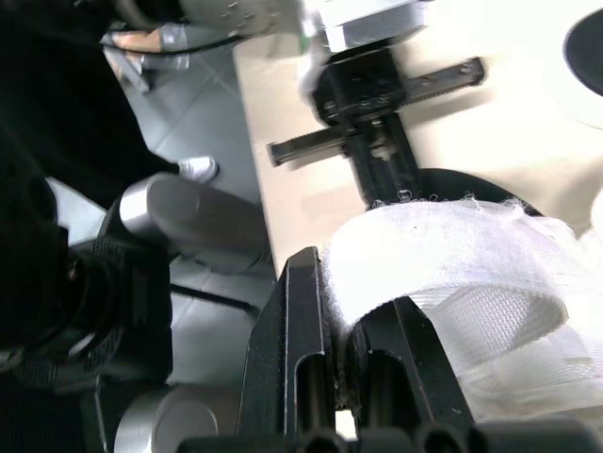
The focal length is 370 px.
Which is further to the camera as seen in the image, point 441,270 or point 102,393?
point 102,393

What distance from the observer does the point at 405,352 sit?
0.203 feet

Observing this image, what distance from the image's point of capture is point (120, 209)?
1.299 ft

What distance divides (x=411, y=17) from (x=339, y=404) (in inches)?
5.24

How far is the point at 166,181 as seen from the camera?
41.0 centimetres

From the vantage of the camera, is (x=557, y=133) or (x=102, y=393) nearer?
(x=557, y=133)

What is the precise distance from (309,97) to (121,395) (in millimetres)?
296

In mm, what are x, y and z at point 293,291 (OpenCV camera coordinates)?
(-2, 12, 72)

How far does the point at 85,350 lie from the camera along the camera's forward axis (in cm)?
29.4

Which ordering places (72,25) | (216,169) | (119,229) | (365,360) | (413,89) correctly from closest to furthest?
(365,360) < (413,89) < (72,25) < (119,229) < (216,169)

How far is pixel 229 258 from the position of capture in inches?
17.97

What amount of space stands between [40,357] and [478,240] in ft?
1.14

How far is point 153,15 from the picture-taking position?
25.3 cm

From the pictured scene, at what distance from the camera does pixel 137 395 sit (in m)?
0.33

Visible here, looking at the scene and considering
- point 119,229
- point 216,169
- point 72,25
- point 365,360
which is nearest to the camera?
point 365,360

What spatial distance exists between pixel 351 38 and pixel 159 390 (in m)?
0.34

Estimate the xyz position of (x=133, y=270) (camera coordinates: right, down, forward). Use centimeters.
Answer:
(-16.0, 4.0, 34.0)

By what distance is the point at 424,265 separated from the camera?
67 millimetres

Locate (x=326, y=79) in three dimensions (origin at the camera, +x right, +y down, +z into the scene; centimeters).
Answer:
(1.1, -7.2, 17.8)

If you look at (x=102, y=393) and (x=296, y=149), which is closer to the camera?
(x=296, y=149)

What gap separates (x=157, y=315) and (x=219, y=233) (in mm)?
118

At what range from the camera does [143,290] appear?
347 millimetres
